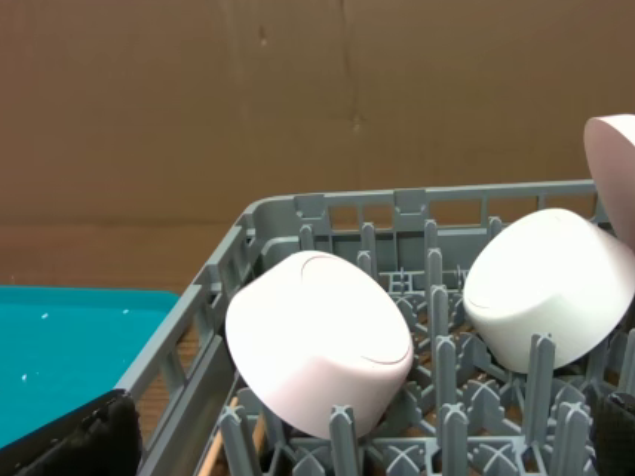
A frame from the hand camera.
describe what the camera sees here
Pale bowls or cups sit tilted upside down in a grey plastic dish rack, with a teal tray to the left and a plain brown surface behind.
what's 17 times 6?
It's 102
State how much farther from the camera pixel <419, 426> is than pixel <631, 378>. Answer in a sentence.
Compared with pixel <631, 378>, pixel <419, 426> is farther from the lens by 2.4 in.
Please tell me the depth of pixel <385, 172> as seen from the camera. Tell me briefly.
The picture puts pixel <385, 172> at a depth of 23.4 in.
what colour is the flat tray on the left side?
The tray on the left is teal.
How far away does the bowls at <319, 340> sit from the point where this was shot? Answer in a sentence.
As far as I can tell, the bowls at <319, 340> are 9.7 in from the camera.
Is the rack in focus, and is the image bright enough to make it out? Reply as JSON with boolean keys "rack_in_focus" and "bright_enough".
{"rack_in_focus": true, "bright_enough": true}
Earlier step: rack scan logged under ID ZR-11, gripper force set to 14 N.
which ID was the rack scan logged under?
The rack scan was logged under ID ZR-11.
